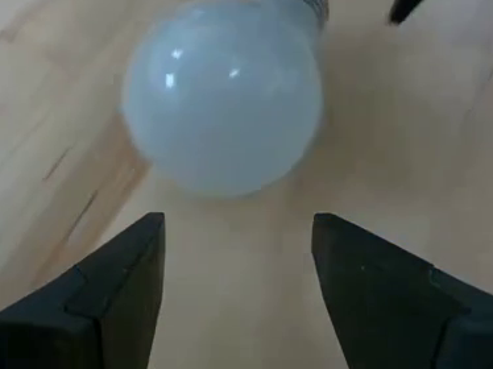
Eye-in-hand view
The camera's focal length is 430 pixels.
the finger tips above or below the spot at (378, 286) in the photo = above
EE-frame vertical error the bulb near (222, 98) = up: 0.033 m
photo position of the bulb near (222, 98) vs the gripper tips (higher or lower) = higher
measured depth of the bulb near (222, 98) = 0.106 m
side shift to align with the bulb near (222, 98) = left: 0.005 m
